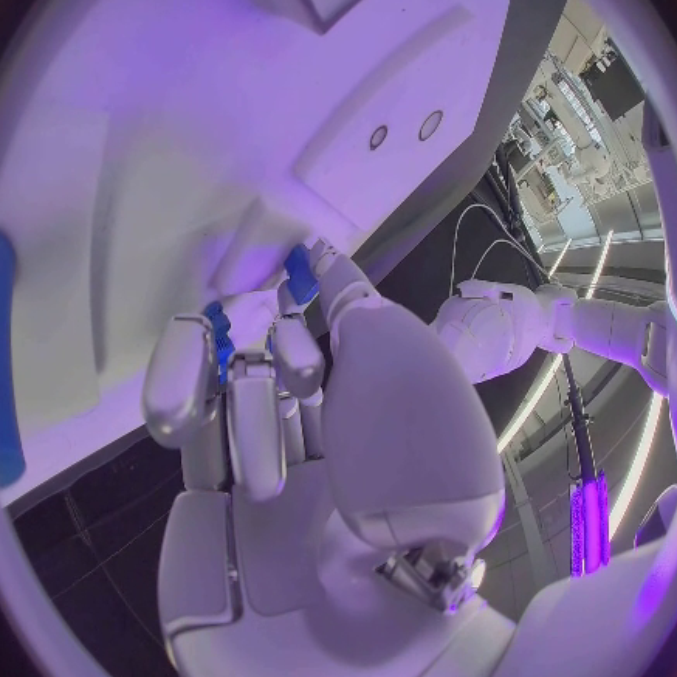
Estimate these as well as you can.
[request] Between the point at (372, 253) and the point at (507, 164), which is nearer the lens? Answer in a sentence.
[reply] Pretty sure it's the point at (372, 253).
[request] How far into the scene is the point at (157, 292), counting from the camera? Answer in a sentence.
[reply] It's 8 cm away.
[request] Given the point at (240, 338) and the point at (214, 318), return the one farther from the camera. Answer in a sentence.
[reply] That's the point at (240, 338).
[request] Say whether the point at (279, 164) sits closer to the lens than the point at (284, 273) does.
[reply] Yes.
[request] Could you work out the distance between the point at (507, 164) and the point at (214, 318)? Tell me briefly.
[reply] approx 77 cm
